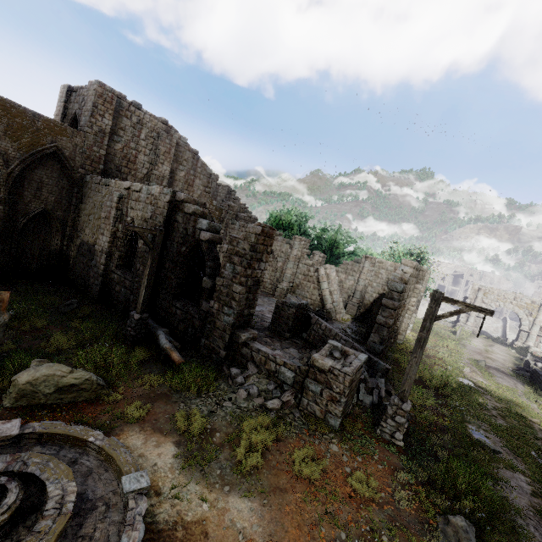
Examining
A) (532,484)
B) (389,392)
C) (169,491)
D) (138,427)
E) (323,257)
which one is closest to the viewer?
(169,491)

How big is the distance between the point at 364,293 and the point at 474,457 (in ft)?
61.1

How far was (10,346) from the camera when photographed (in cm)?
890

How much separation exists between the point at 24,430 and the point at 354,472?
23.7 feet

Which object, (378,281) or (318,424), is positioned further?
(378,281)

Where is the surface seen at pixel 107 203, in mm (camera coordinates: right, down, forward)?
(-9547, -3923, 15789)

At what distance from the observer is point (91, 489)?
4605mm

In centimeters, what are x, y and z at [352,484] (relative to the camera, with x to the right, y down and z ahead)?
(192, 502, 636)

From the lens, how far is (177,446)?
6.22m

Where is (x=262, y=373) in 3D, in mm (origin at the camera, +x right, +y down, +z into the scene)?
(-283, 3622, 9539)

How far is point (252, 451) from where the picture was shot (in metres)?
6.52

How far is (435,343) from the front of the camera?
875 inches

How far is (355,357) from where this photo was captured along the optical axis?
29.1ft

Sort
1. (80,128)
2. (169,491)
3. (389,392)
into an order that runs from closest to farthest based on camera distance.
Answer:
(169,491), (389,392), (80,128)

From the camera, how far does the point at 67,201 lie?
18031 mm

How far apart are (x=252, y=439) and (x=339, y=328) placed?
1457 centimetres

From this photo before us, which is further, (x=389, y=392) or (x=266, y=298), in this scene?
(x=266, y=298)

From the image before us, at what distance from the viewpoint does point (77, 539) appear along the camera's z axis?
3.90 metres

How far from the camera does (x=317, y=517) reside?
5.34m

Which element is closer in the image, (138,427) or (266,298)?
(138,427)

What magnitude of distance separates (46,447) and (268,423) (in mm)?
4879

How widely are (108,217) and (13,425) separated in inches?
507

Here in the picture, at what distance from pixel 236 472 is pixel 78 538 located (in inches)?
113
